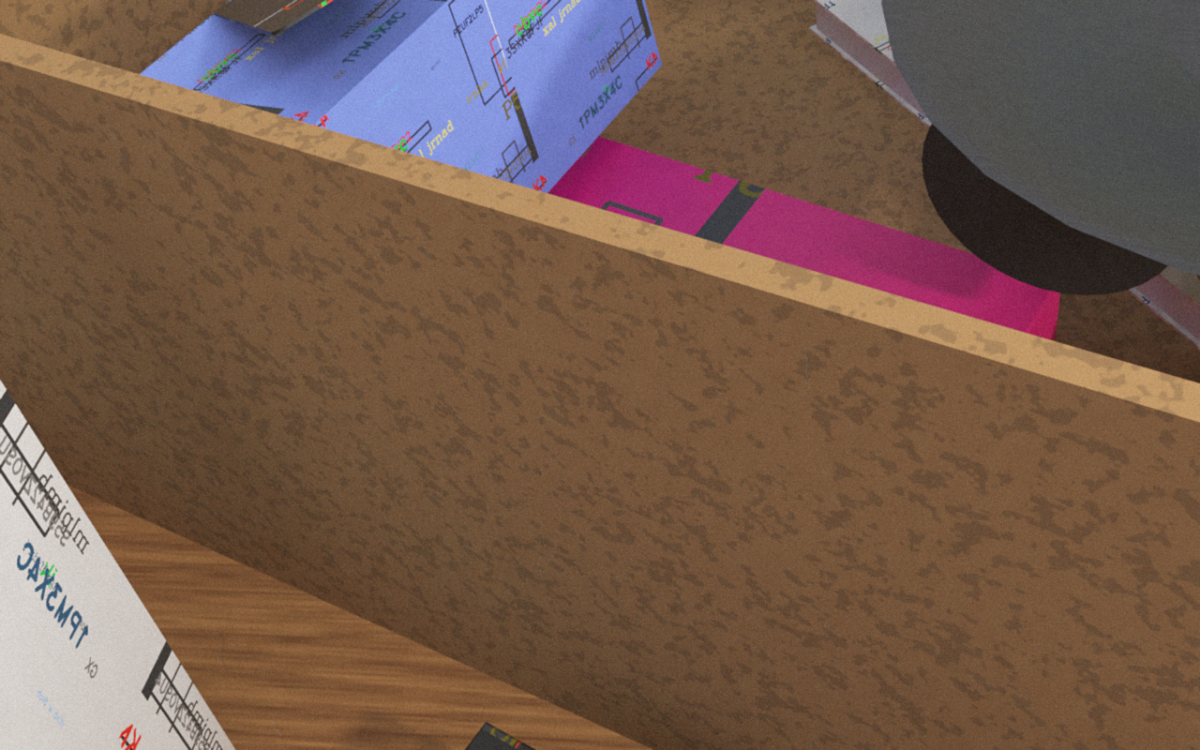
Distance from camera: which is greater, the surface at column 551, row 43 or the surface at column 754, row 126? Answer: the surface at column 754, row 126
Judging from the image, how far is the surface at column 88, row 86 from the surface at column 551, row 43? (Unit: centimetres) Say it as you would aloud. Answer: sixteen centimetres
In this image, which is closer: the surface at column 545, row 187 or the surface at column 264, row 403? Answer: the surface at column 264, row 403
